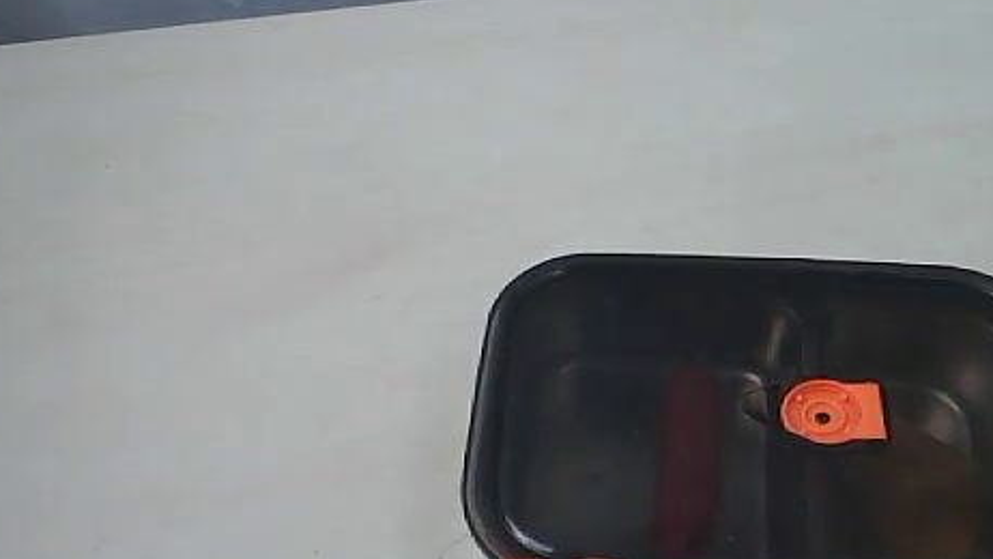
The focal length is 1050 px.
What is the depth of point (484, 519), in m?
0.38
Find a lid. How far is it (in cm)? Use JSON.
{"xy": [779, 433], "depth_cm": 39.7}
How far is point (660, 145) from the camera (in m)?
0.59
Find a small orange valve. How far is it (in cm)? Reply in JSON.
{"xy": [826, 411], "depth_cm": 40.0}
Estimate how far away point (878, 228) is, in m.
0.55
